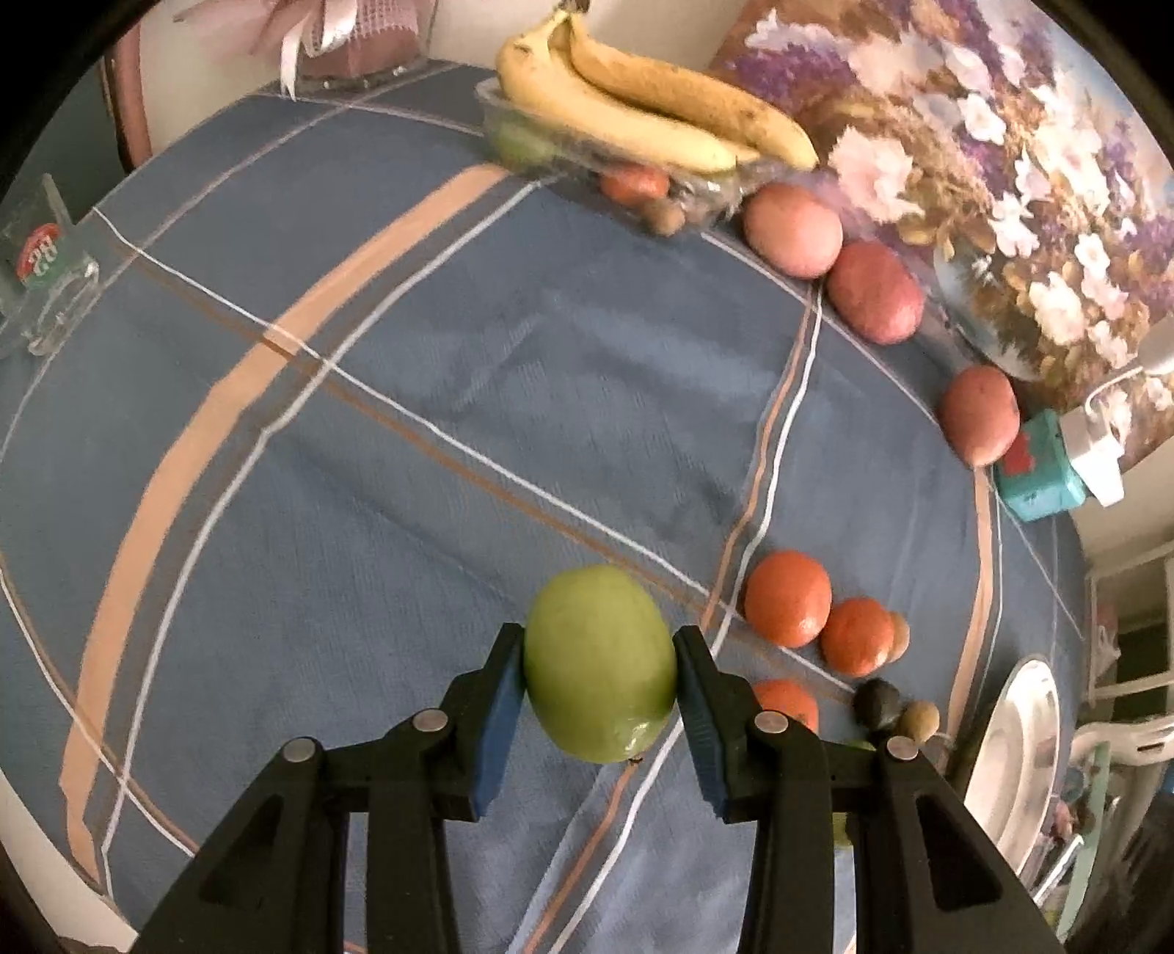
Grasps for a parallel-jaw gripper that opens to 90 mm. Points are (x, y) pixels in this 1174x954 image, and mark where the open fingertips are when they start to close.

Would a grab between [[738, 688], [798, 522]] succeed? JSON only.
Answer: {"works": true}

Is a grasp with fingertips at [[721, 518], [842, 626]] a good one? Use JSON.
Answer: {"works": false, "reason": "blocked"}

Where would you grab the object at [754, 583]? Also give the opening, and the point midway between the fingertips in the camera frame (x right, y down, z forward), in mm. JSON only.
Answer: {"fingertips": [[763, 530], [787, 675]], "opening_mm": 61, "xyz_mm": [75, 36, 171]}

